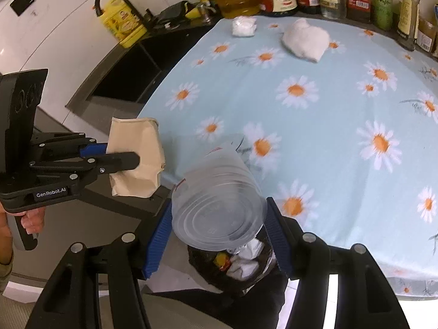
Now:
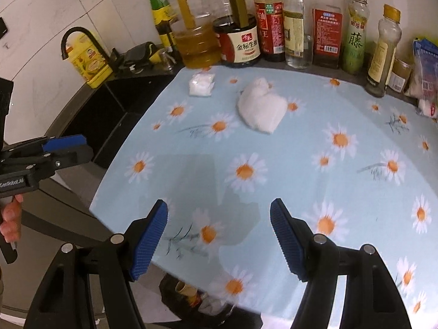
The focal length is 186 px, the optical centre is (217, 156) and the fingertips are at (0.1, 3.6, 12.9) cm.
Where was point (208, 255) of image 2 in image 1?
[262, 170]
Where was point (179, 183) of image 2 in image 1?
[228, 102]
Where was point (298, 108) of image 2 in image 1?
[338, 46]
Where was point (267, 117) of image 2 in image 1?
[313, 45]
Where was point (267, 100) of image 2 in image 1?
[311, 31]
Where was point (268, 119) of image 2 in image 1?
[313, 47]
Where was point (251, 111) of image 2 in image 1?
[297, 41]
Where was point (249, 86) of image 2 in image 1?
[291, 26]
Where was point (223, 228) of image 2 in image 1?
[279, 140]
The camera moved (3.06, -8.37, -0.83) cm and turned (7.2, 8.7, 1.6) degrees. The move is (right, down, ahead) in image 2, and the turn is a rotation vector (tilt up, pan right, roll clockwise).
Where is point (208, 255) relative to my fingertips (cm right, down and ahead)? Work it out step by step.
Same point in image 1: (262, 170)
Lens distortion: too large to triangulate
Depth ≈ 20.7 cm
Right of the camera ≈ -1.1 cm
Down from the camera ≈ 12.3 cm
From the fingertips = (right, down, depth) − fingertips = (-1.1, 12.3, 20.7) − (0.1, 3.6, 12.9) = (-1.2, 8.7, 7.8) cm
If I closed now, would that point be between the fingertips? no
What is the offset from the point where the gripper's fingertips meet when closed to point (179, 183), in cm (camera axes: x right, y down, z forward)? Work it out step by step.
Same point in image 1: (228, 102)
Lens distortion: small
Corrected for the turn = (228, 102) rotated by (-7.2, -8.7, -1.6) degrees = (199, 127)
Shift in y = 127 − 183 = -56 px
Pixels from centre = 127 − 156 = -29 px
Depth = (focal length × move down − pixels from centre × move ahead) / shift = (186 × (-8.37) − (-29) × (-0.83)) / (-56) = (-1556.82 − 24.07) / (-56) = -1580.89 / (-56) = 28.2 cm
Right of the camera = (x − centre x) × depth / focal length = (179 − 217) × 28.2 / 186 = -5.8 cm
Down from the camera = (y − centre y) × depth / focal length = (183 − 156) × 28.2 / 186 = 4.1 cm
From the fingertips = (right, down, depth) − fingertips = (-5.8, 4.1, 28.2) − (0.1, 3.6, 12.9) = (-5.9, 0.5, 15.3) cm
If I closed now, would that point be between the fingertips? no
